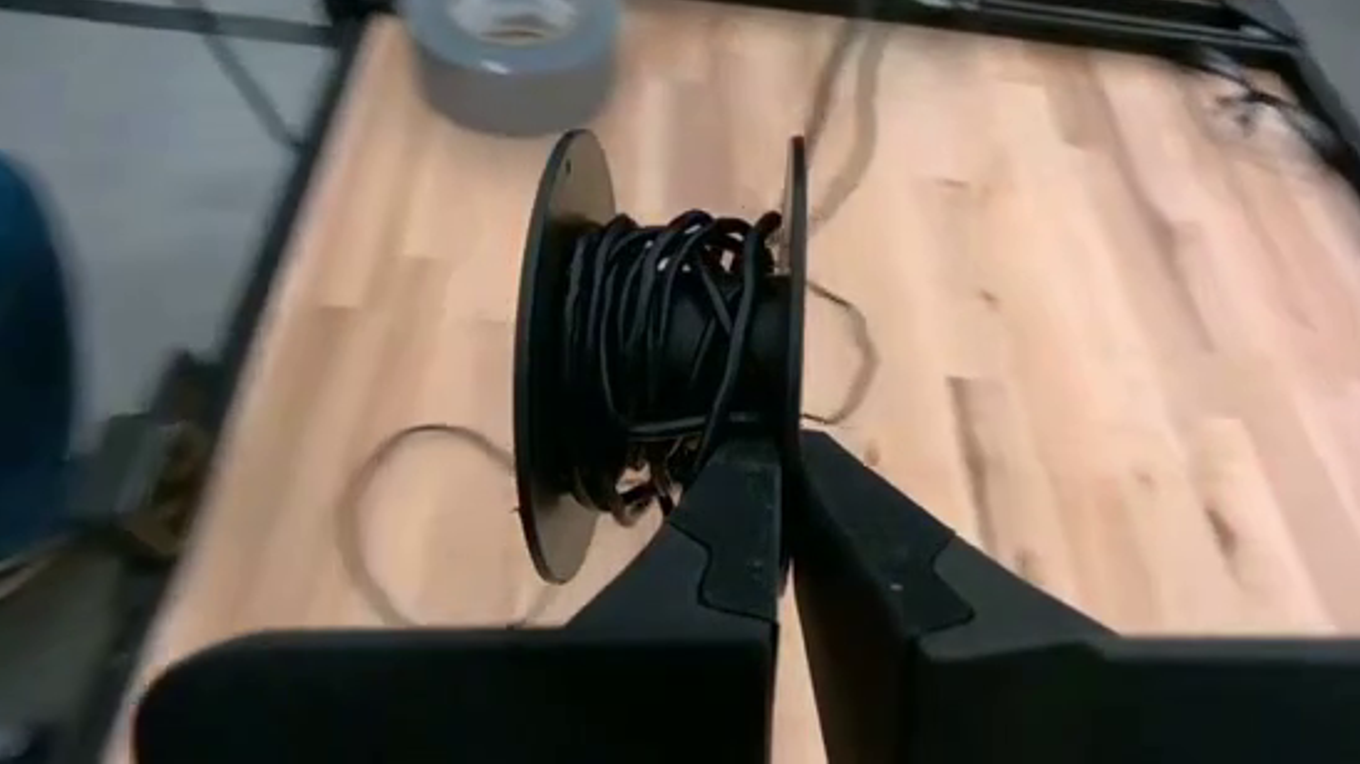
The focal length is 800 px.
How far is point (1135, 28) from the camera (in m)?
0.65
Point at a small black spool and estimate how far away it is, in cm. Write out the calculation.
Pixel: (574, 445)
Edge pixels: (517, 355), (800, 365)
Apparent size = sqrt((800 - 517)^2 + (365 - 355)^2) = 283 px
Actual size ≈ 4.1 cm
Distance = focal length * actual size / apparent size = 800 * 4.1 / 283 = 11.6 cm
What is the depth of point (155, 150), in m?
1.41
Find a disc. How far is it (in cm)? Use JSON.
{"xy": [574, 202], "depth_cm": 13.6}
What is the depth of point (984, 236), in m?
0.52
